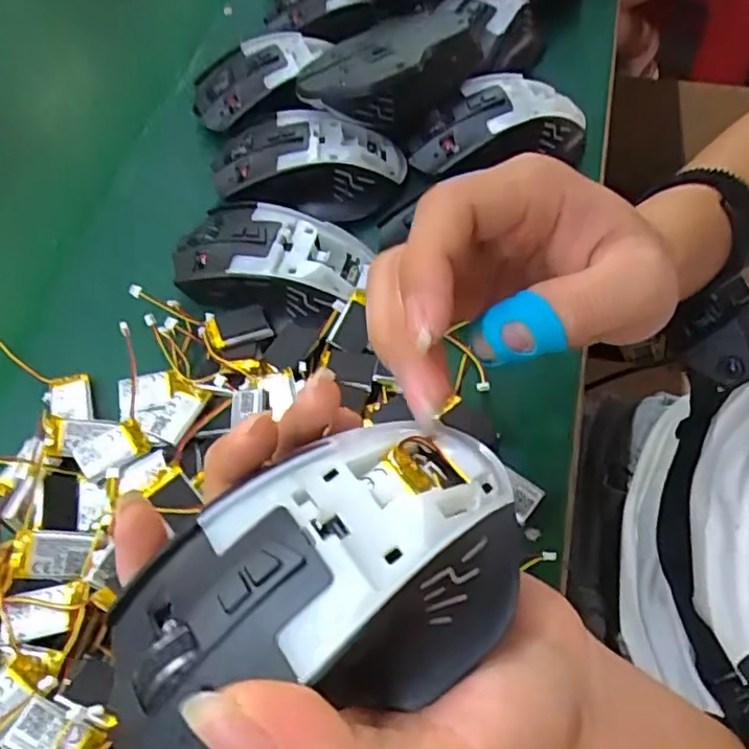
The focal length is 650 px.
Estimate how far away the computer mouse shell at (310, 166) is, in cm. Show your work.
Endpoints: (225, 144), (405, 181)
Physical size ≈ 11.0 cm
Size in pixels = √((405 - 225)² + (181 - 144)²) = 184 px
Depth = focal length · physical size / size in pixels = 650 · 11.0 / 184 = 38.9 cm
